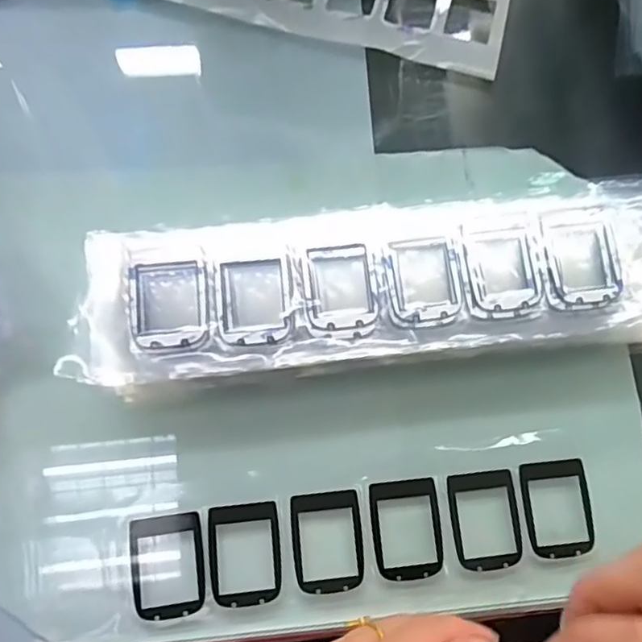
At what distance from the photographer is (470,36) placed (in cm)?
41.0

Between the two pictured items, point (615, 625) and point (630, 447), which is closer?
point (615, 625)

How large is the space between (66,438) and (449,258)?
222 mm

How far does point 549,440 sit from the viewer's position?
316 millimetres

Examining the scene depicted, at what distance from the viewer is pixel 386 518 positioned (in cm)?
30.8

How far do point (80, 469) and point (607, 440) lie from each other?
0.938 ft

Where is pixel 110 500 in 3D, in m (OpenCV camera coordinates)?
(-0.108, 0.096, 0.324)

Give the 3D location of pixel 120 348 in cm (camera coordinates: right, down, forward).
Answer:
(-9.3, 1.6, 30.5)

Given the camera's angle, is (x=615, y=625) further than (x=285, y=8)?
No

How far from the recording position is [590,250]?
0.308 m

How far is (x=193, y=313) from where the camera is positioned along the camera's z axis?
0.310 m

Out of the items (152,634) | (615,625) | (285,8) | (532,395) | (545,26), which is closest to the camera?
(615,625)

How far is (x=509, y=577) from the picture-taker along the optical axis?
29.1 cm

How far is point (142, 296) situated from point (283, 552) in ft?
0.477

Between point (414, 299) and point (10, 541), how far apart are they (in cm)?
24.1

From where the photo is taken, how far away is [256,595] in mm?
298

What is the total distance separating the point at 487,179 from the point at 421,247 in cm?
10.0

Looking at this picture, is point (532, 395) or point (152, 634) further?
point (532, 395)

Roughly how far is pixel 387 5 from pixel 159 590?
0.382m

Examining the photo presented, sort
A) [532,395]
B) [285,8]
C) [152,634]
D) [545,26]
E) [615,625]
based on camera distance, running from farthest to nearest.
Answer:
1. [545,26]
2. [285,8]
3. [532,395]
4. [152,634]
5. [615,625]

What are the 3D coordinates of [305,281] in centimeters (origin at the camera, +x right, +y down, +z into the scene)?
(-0.6, -1.7, 31.2)

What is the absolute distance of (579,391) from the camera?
32.8 centimetres

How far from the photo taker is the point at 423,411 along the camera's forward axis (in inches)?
13.09
